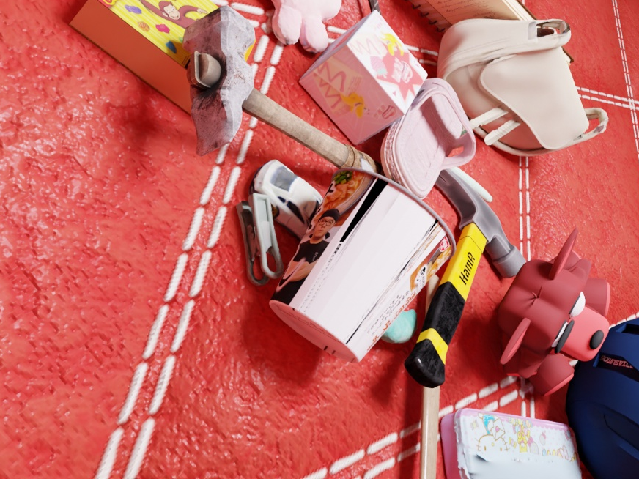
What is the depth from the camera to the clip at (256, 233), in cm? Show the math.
Opposite edges: (251, 193), (267, 281)
Physical span across the view: about 7.5 cm
Span in the image = sqrt((267 - 251)^2 + (281 - 193)^2) = 89 px
Focal length: about 670 px
Depth = focal length * physical span / span in the image = 670 * 7.5 / 89 = 56.5 cm
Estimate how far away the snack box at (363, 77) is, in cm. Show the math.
Opposite edges: (324, 111), (407, 46)
Physical span across the view: about 11.3 cm
Span in the image = sqrt((407 - 324)^2 + (111 - 46)^2) = 105 px
Depth = focal length * physical span / span in the image = 670 * 11.3 / 105 = 72.1 cm
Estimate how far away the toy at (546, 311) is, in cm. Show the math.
Opposite edges: (571, 233), (570, 380)
Physical span across the view: about 16.1 cm
Span in the image = sqrt((571 - 570)^2 + (380 - 233)^2) = 147 px
Depth = focal length * physical span / span in the image = 670 * 16.1 / 147 = 73.4 cm
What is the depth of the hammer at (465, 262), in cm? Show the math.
Opposite edges: (459, 169), (421, 385)
Physical span across the view: about 23.3 cm
Span in the image = sqrt((459 - 421)^2 + (385 - 169)^2) = 219 px
Depth = focal length * physical span / span in the image = 670 * 23.3 / 219 = 71.3 cm
